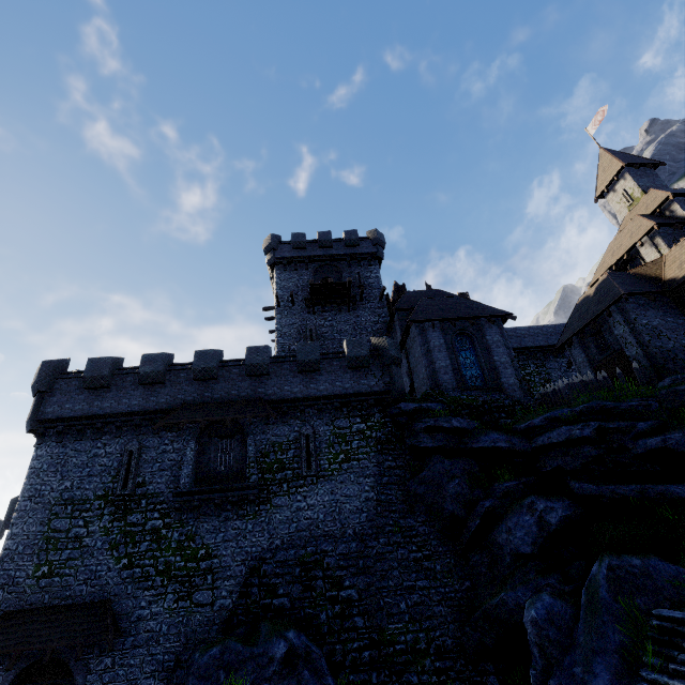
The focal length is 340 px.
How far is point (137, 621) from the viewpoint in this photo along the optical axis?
1488 centimetres

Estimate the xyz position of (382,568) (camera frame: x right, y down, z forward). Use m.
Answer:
(1.85, 10.41, 15.75)

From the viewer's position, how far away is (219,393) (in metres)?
19.6

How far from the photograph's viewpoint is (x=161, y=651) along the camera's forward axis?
14430 millimetres

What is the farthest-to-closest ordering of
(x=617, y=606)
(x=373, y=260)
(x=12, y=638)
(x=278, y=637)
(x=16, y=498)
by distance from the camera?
(x=373, y=260), (x=16, y=498), (x=12, y=638), (x=278, y=637), (x=617, y=606)

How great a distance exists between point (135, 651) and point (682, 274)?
33568 millimetres

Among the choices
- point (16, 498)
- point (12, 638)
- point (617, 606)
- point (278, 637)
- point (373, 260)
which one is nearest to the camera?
point (617, 606)

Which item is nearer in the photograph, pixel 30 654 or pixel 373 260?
pixel 30 654

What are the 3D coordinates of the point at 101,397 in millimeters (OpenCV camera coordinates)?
(-13576, 3101, 19266)

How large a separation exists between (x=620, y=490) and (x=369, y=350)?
1323 cm

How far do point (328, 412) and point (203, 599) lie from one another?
401 inches

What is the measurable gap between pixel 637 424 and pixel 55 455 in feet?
90.0

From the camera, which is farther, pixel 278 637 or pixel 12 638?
pixel 12 638

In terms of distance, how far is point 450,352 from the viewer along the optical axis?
21781 mm

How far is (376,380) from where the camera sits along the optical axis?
20.4 metres

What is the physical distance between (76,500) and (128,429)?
3851mm

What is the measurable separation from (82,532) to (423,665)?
16.3 metres

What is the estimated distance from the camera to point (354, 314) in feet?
97.8

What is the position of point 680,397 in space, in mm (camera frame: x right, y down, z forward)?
(13788, 2251, 13984)

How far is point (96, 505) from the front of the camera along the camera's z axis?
17.0 meters

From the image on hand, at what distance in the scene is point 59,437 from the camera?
18.4m

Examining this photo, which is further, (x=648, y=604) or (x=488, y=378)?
(x=488, y=378)

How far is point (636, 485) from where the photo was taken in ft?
42.9
